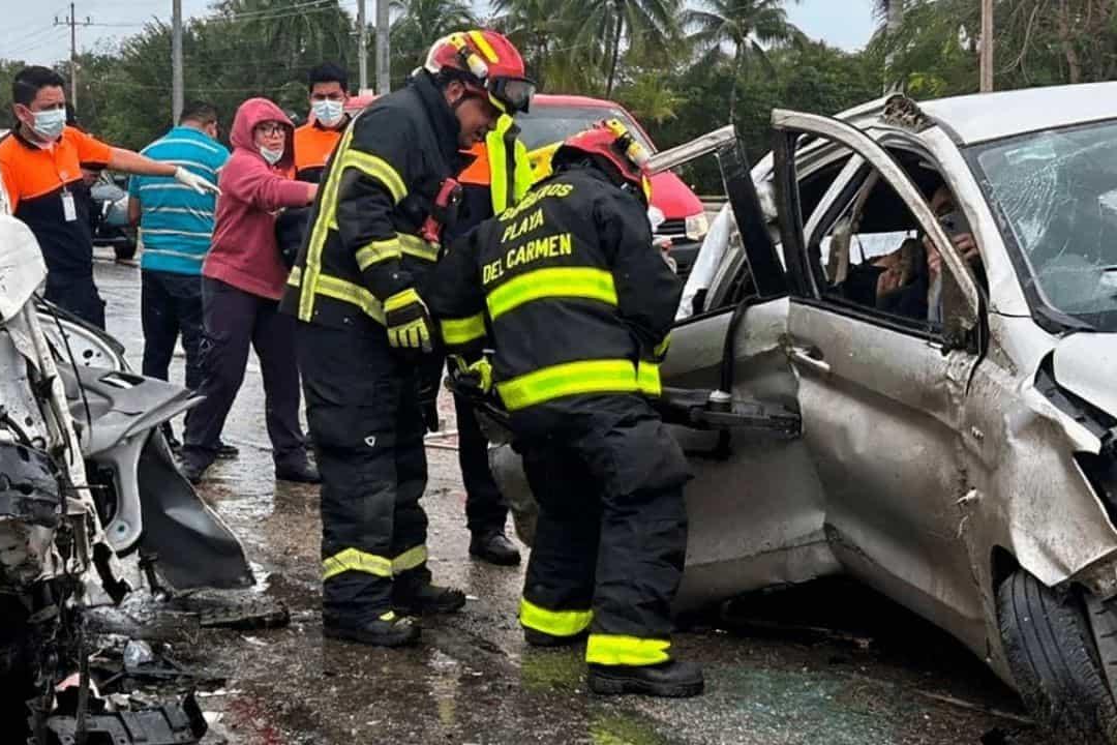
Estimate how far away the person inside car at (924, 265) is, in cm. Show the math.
Edge pixels: (938, 186), (938, 322)
Physical size ≈ 37.2 cm
Apparent size = 322 − 186 = 136 px
Focal length ≈ 1720 px
Depth = focal length × physical size ÷ apparent size = 1720 × 37.2 ÷ 136 = 470.5 cm
